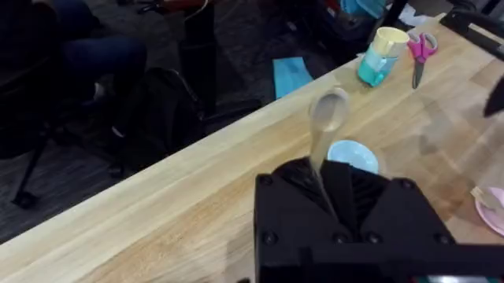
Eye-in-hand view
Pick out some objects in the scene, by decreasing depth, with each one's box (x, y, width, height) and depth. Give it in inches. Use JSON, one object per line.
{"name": "blue paper", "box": [273, 57, 40, 42], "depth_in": 72.6}
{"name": "black backpack", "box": [115, 68, 90, 103], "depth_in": 45.3}
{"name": "pink scissors", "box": [407, 33, 31, 56], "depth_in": 25.5}
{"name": "teal cup", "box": [358, 45, 40, 41], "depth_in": 20.7}
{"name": "yellow cup", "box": [372, 27, 38, 30], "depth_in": 19.1}
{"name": "light blue plate", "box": [328, 140, 51, 34], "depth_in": 18.0}
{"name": "pink plate", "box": [475, 187, 29, 50], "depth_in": 16.1}

